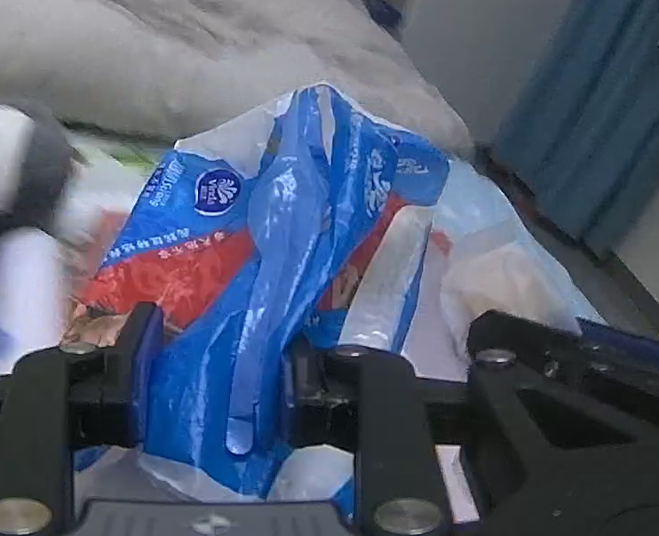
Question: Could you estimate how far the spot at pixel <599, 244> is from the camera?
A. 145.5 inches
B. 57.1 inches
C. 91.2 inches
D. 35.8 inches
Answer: C

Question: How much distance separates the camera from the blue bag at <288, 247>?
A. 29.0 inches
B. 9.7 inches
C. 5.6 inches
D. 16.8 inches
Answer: C

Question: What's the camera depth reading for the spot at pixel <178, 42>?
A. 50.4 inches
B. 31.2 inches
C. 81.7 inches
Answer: B

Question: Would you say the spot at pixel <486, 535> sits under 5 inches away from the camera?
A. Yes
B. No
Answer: A

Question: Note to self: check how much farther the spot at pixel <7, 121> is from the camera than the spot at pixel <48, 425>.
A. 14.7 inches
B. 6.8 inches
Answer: A

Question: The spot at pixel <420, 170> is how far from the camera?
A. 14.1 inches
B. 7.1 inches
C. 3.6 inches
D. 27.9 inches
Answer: B

